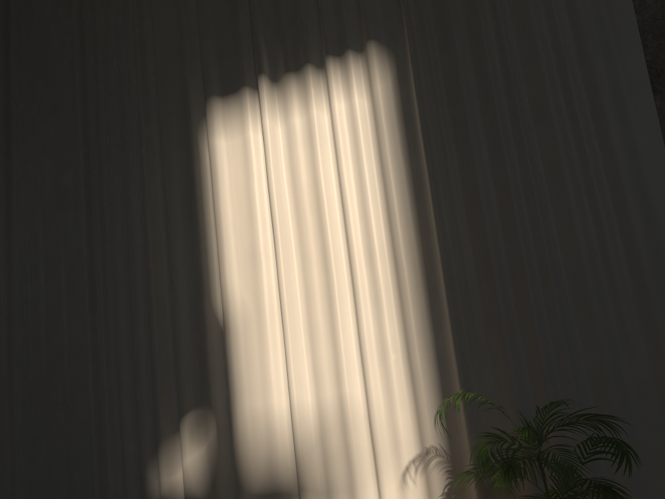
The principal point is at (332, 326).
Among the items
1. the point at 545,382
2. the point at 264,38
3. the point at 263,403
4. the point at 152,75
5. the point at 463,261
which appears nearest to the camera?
the point at 545,382

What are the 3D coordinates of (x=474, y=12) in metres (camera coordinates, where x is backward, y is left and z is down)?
(-4.49, -1.12, -2.47)

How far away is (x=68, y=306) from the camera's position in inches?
227

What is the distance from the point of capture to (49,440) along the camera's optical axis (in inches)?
224

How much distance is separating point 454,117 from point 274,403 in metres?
2.73

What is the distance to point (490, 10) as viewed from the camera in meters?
4.47

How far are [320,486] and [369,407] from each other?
790 millimetres

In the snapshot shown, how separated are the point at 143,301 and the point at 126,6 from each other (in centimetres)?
315

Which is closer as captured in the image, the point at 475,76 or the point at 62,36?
the point at 475,76

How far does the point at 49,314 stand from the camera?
19.2ft

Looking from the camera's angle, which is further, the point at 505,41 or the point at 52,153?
the point at 52,153

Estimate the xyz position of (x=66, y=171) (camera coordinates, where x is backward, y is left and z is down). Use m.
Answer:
(-5.99, 2.79, -1.63)

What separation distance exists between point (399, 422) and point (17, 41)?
20.1ft

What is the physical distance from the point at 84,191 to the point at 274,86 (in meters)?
2.25

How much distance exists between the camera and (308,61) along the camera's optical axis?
16.4 ft

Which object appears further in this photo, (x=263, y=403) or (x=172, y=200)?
(x=172, y=200)

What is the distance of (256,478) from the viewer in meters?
4.79

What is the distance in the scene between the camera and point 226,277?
16.6 ft

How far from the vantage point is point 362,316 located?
4559mm

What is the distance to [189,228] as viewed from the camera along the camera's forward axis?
5.34 metres

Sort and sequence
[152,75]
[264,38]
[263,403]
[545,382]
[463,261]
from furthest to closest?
[152,75] → [264,38] → [263,403] → [463,261] → [545,382]

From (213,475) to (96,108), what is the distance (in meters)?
3.94

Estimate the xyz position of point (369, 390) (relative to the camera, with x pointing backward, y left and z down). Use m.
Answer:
(-4.46, -0.29, 0.50)
